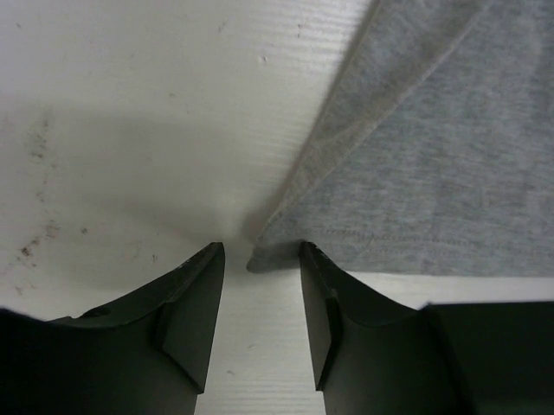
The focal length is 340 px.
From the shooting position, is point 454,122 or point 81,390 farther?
point 454,122

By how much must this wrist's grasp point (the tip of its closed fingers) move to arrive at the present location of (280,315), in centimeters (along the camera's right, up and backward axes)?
(1.0, -3.5, -1.9)

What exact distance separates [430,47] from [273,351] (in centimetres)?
15.9

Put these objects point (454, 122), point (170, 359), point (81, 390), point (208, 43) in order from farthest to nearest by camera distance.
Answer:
point (454, 122)
point (208, 43)
point (170, 359)
point (81, 390)

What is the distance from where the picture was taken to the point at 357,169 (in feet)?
0.489

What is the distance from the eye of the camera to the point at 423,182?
6.10 inches

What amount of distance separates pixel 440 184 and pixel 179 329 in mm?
132

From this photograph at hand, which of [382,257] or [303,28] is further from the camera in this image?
[382,257]

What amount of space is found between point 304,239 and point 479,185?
0.087 m

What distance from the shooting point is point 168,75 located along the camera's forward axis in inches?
5.09

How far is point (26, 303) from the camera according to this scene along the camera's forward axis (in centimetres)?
15.1

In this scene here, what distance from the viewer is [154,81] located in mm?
129

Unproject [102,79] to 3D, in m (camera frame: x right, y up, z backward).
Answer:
(-0.064, 0.050, -0.127)

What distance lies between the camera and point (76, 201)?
0.140 m

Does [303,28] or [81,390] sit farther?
[303,28]

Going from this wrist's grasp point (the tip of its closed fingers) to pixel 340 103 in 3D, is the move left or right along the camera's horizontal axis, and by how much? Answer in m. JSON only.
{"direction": "right", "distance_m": 0.034}

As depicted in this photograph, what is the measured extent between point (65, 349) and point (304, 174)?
0.117 metres

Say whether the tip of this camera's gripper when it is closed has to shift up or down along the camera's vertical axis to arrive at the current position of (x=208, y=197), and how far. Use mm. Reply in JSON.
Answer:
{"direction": "up", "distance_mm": 23}

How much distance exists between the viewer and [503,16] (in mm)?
136

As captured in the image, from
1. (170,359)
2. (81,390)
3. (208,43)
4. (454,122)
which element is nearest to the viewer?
(81,390)

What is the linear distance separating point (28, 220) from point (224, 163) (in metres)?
0.085

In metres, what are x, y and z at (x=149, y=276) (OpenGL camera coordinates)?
(-0.055, -0.029, -0.154)

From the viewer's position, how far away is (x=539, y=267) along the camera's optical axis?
7.01 inches

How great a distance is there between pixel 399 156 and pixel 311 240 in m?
0.055

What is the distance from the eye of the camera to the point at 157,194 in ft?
0.468

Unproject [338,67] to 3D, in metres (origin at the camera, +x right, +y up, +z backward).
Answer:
(0.028, 0.059, -0.136)

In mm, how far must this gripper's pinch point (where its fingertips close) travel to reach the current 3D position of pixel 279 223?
15
